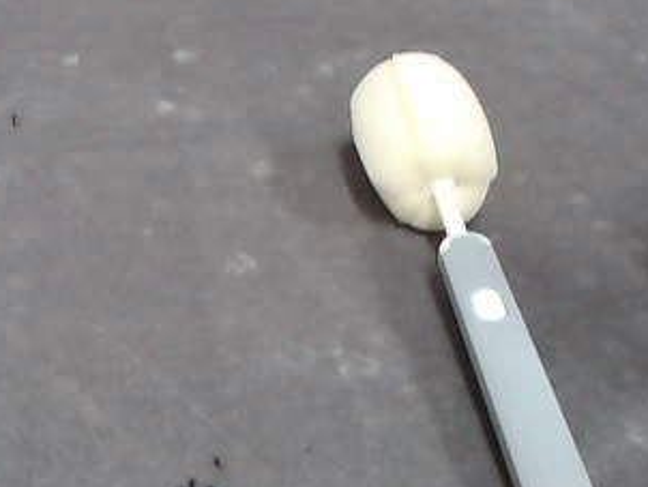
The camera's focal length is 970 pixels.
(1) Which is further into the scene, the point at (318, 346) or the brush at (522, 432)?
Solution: the point at (318, 346)
